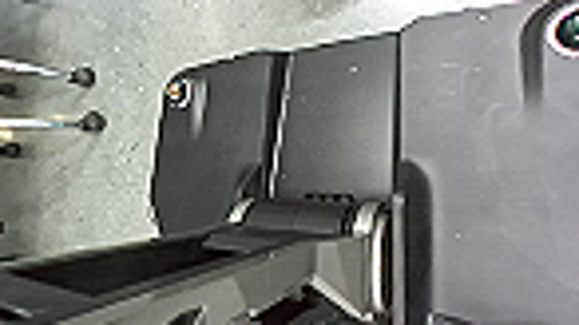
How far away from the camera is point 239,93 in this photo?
57.0 cm

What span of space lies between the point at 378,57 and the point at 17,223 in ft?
5.03

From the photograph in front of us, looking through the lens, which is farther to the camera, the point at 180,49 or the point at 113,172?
the point at 113,172

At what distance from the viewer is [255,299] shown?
0.717ft

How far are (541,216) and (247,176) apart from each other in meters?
0.35

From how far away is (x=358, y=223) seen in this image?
14.22 inches

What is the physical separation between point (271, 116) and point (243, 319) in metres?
0.37

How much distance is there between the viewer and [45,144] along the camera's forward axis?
1306 millimetres

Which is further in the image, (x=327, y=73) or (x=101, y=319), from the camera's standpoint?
(x=327, y=73)

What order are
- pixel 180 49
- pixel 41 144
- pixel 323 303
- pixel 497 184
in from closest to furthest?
pixel 323 303 → pixel 497 184 → pixel 180 49 → pixel 41 144

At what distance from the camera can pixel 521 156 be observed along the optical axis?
1.251 ft

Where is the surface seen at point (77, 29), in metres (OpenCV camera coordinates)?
(-0.768, -0.483, 1.254)

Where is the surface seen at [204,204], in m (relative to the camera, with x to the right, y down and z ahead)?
(-0.134, 0.066, 0.559)

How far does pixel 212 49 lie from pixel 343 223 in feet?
2.43

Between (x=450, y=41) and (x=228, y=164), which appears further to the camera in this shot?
(x=228, y=164)

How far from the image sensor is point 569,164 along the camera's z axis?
364 mm

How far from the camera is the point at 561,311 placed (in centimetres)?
34.9

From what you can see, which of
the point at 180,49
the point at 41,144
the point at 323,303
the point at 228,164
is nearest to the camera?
the point at 323,303

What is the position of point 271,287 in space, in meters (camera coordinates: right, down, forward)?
(-0.012, 0.081, 0.234)

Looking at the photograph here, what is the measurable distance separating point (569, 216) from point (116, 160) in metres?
1.11

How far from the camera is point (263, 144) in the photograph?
1.749 ft

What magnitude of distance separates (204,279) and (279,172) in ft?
1.18

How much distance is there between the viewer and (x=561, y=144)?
36.9 centimetres
